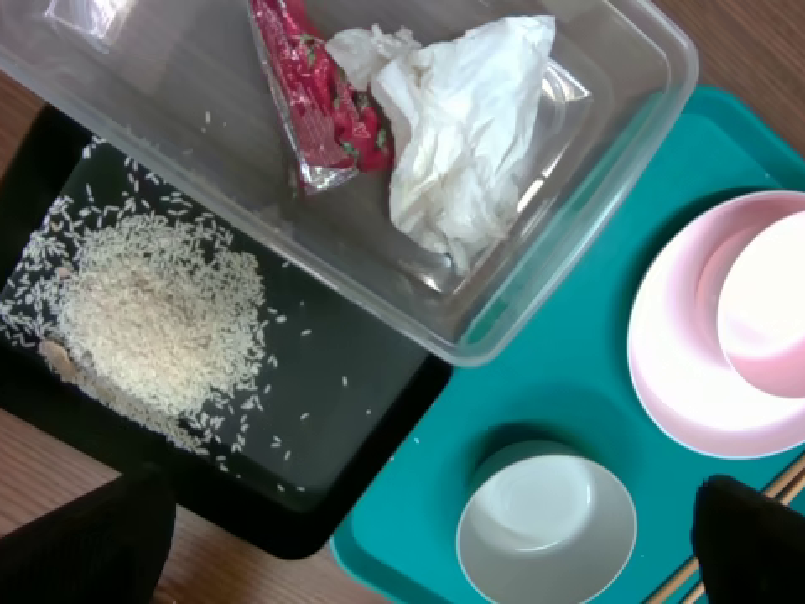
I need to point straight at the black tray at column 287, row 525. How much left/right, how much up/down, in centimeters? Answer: left: 10.5 / down: 23.8
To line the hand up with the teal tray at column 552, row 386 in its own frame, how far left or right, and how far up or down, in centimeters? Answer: right: 8.2 / down: 15.0
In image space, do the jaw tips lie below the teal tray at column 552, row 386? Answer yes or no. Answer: yes
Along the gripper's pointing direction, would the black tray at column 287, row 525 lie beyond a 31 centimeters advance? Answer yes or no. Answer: no
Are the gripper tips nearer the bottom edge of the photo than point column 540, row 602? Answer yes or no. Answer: no
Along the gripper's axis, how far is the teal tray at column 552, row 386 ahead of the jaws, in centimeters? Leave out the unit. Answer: 24.9
